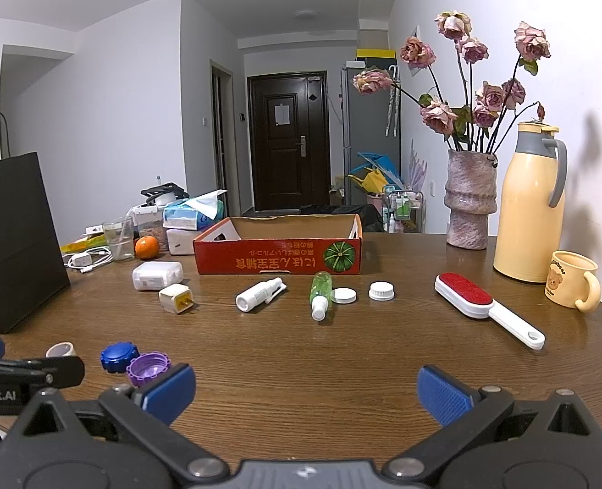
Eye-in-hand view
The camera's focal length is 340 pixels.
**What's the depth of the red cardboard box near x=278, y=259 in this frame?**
65 cm

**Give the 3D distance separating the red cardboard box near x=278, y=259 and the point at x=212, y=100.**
358 cm

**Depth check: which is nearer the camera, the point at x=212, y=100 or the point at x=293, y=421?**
the point at x=293, y=421

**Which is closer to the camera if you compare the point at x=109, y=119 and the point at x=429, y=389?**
the point at x=429, y=389

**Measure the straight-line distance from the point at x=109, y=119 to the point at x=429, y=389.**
366 cm

